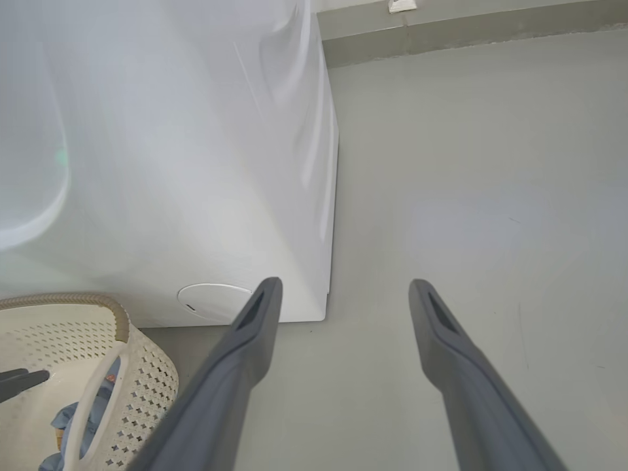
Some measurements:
Q: If I drew a straight line from pixel 256,41 to the washer at 178,164, how long would it be, in mm?
A: About 103 mm.
Q: Range to the washer at 178,164, in mm?
A: About 212 mm.
Q: Which of these two is further from the camera: pixel 581,37, pixel 340,271?
A: Pixel 581,37.
Q: distance camera pixel 95,349
Answer in mm.
A: About 456 mm.
Q: what depth is pixel 624,123 at
Answer in mm.
A: About 465 mm.
Q: Of pixel 256,41 and pixel 355,237, is the latter farther from the camera? True or false?
A: True.
